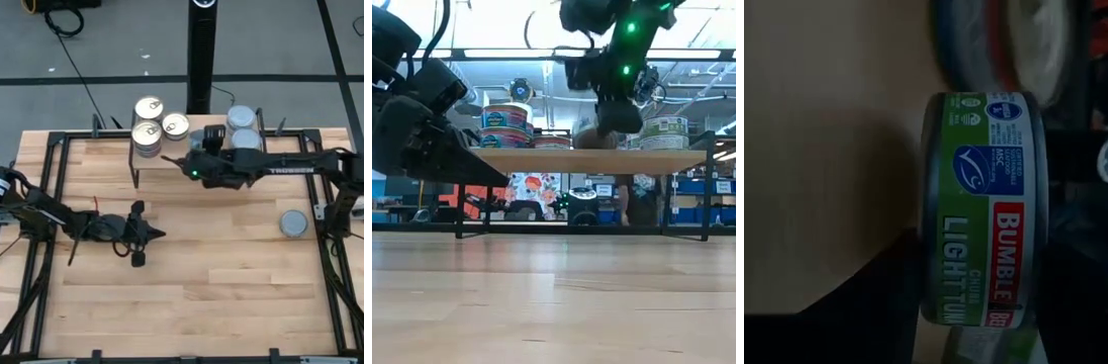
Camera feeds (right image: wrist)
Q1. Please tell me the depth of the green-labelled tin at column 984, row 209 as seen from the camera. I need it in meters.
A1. 0.085

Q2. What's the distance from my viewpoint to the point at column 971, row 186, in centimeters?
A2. 8.6

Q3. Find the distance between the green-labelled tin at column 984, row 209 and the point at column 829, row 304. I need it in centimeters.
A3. 4.2

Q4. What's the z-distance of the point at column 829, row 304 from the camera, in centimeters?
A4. 6.2

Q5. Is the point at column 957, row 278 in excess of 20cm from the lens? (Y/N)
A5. N

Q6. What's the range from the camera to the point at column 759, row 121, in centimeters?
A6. 24.4

